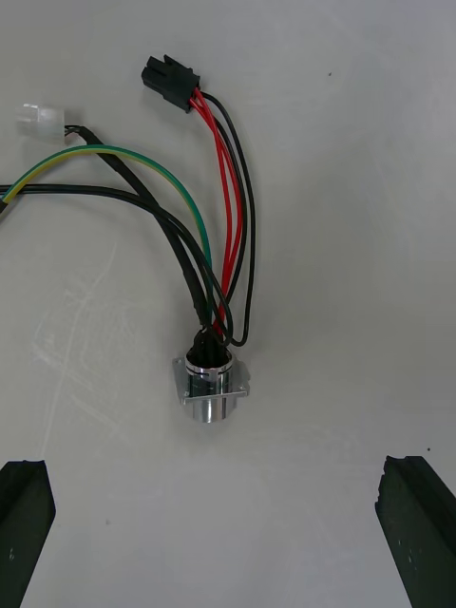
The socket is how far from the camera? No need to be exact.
6 inches.
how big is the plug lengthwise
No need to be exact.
1 inch.
